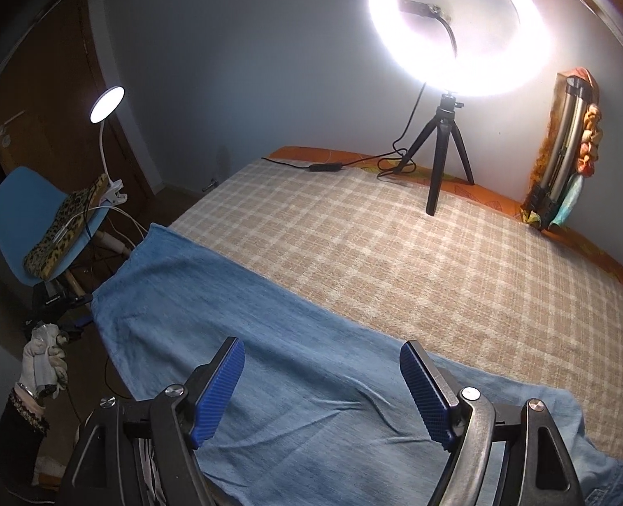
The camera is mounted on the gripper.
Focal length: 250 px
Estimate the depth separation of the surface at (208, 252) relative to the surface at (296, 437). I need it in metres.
0.204 metres behind.
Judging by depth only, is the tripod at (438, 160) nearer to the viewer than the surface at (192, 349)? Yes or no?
No
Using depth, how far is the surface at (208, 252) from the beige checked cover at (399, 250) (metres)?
I'd say 0.293 metres.
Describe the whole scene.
A table with a beige checked cover stands against a plain wall, with blue denim laid along its near side and two gripper jaws with blue pads reaching over it. A lit ring light on a black tripod stands at the back, near an upright bundle of dark rods and colorful material. On the left are a blue chair, a small lit lamp and a gloved hand holding a device.
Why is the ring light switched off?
It isn't off; it's glowing brightly.
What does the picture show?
A two-jawed gripper is held over blue denim on a checked table, with a bright ring light on a tripod behind it.
